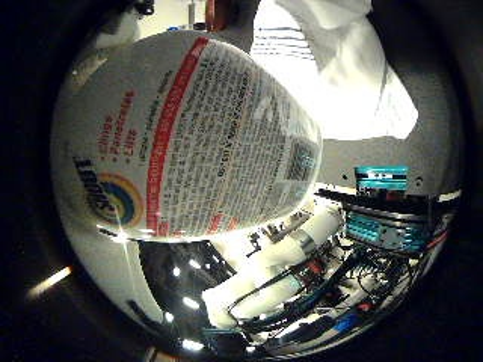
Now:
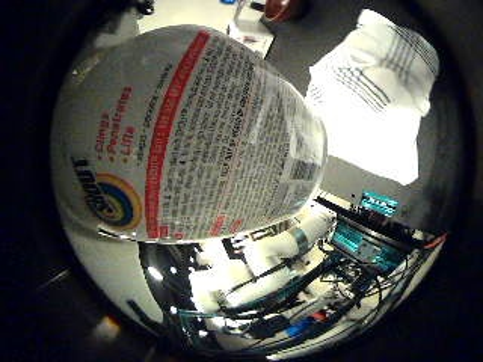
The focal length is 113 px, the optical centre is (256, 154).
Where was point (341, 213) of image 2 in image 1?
[348, 201]
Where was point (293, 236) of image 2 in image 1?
[296, 240]
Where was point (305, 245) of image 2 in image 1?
[313, 247]
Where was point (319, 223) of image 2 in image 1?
[326, 220]
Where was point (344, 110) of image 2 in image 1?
[284, 81]
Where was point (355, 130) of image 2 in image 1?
[304, 96]
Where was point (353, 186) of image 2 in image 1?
[342, 165]
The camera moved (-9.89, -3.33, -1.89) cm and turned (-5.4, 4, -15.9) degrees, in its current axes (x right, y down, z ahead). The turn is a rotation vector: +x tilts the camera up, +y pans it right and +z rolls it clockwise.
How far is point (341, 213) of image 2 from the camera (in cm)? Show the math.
In image 1: (348, 201)
Lens distortion: too large to triangulate
Estimated depth ≈ 31.1 cm
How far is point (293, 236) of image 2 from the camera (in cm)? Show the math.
In image 1: (296, 240)
Lens distortion: too large to triangulate
Estimated depth ≈ 32.2 cm
